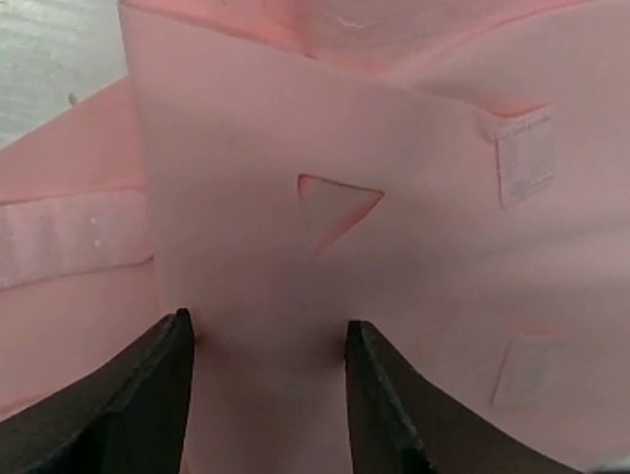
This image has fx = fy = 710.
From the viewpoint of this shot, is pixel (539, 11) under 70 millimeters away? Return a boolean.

false

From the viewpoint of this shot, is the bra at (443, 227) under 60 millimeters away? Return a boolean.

false

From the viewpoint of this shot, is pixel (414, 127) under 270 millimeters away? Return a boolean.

true

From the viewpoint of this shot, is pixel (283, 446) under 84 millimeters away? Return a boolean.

false

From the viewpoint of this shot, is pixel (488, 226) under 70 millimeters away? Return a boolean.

false

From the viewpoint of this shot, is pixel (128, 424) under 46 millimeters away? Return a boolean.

false

